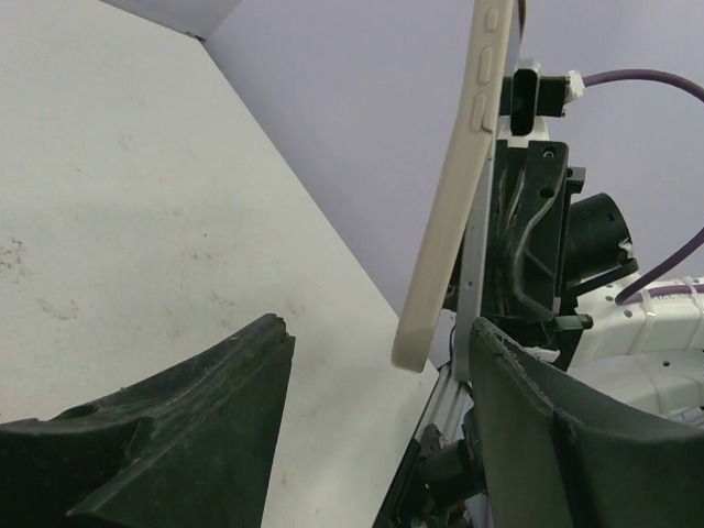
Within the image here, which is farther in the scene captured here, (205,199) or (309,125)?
(309,125)

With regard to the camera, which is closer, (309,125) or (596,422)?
(596,422)

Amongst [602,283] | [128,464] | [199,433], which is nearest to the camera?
[128,464]

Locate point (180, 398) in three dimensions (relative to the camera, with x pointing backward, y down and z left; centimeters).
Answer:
(-8.4, 2.3, 2.9)

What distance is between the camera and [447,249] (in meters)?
0.146

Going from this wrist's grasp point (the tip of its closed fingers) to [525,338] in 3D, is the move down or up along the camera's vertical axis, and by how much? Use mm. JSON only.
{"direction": "down", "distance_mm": 37}

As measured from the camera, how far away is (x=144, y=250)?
44.4 centimetres

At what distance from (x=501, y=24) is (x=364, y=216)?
0.704 m

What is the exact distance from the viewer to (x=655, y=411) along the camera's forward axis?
43.4cm

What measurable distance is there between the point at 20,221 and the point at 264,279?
249 mm

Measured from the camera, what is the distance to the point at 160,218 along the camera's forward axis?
0.488m

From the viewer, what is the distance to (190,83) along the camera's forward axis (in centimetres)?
72.1

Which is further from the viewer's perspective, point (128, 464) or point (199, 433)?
point (199, 433)

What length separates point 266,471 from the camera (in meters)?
0.130

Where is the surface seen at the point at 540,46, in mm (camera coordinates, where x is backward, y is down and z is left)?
(-712, -335, -291)

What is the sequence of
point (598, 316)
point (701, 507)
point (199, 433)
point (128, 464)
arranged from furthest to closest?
point (598, 316) > point (199, 433) > point (128, 464) > point (701, 507)

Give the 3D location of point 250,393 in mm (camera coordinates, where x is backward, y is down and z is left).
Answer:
(-114, 30, 24)

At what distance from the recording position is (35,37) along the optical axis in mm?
505

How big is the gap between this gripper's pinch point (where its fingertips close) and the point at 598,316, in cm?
29.6

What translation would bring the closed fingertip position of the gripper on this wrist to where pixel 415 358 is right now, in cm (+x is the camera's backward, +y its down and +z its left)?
(-0.6, 1.2, -1.3)

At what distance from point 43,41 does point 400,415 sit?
0.581m

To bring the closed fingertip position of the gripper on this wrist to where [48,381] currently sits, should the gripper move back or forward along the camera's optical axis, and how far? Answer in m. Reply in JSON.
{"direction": "forward", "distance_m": 0.163}

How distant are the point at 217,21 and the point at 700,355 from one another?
0.891 m

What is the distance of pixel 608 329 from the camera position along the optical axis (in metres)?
0.370

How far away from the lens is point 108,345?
1.176 ft

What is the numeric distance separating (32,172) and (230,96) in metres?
0.452

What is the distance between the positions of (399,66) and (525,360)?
2.522 ft
